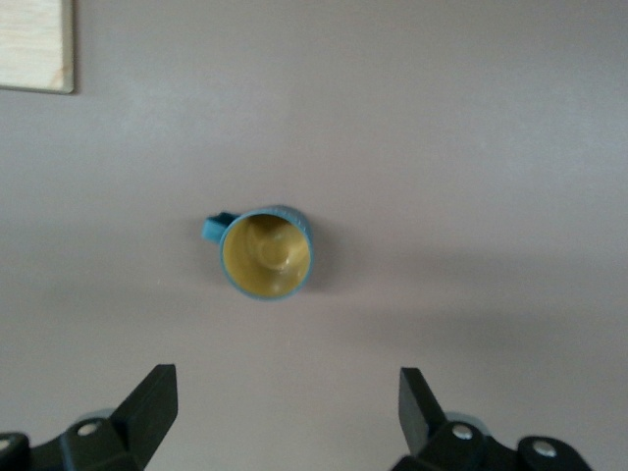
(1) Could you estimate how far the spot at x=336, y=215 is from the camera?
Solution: 16.8 in
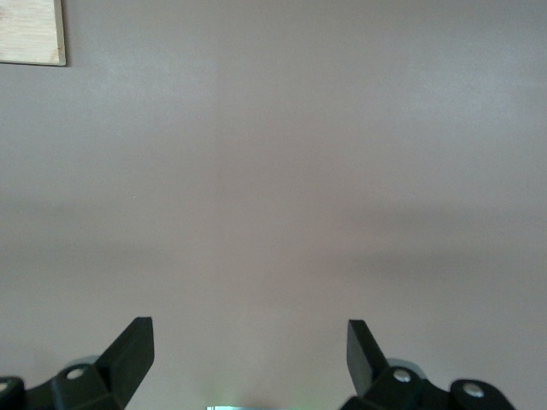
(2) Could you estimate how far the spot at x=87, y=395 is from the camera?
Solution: 3.9 in
